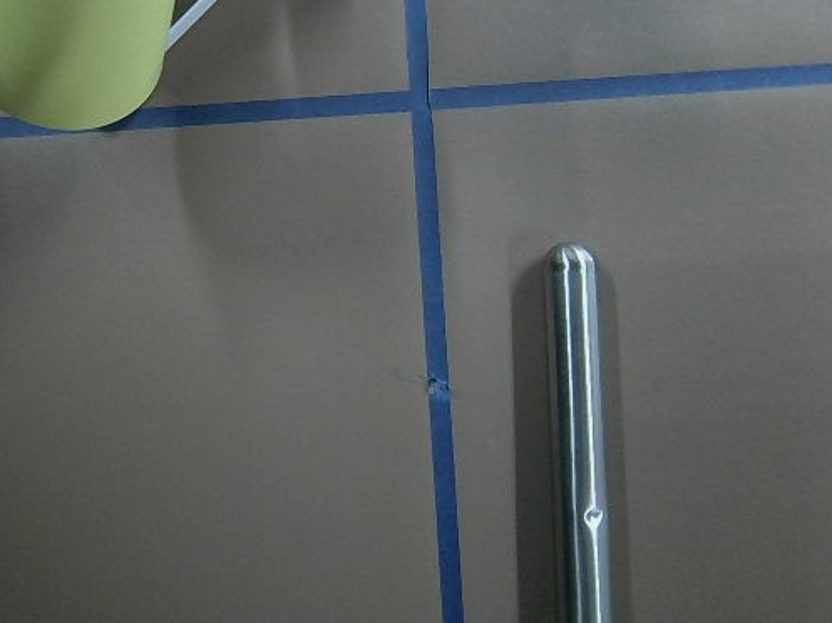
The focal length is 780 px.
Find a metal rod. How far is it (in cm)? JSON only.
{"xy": [570, 263], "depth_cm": 34.5}
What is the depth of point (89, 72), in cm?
24.8
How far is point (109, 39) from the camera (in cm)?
23.6
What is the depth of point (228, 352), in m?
0.365
